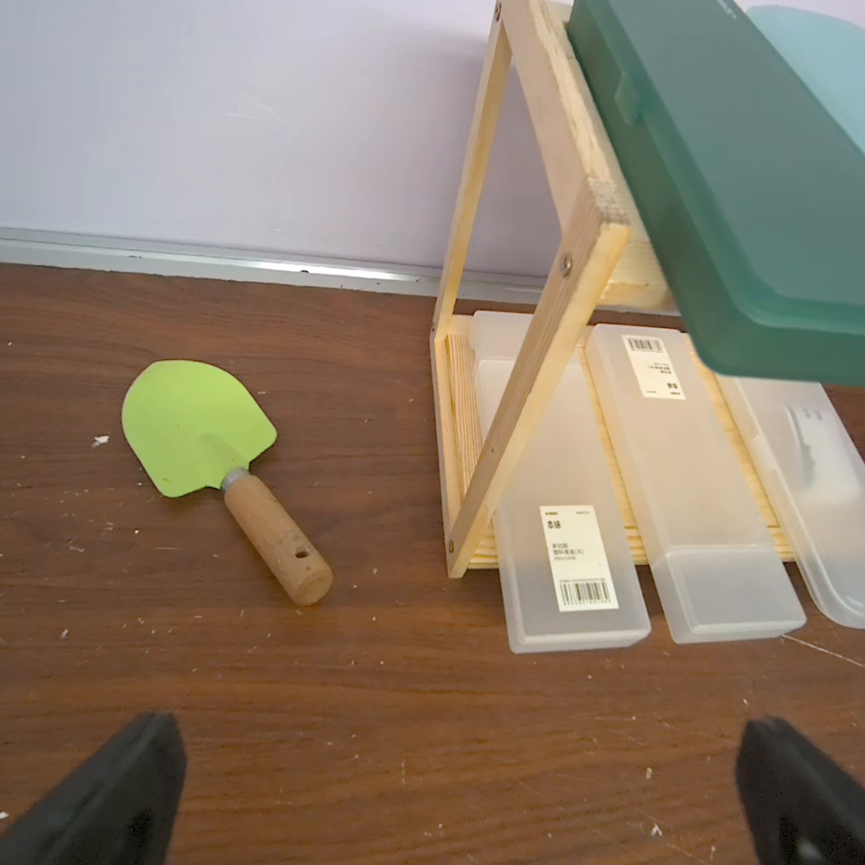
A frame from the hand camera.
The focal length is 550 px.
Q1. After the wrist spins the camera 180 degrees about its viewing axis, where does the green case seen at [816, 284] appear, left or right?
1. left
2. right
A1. 1.

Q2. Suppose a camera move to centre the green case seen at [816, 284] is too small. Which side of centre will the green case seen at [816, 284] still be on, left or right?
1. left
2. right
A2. 2.

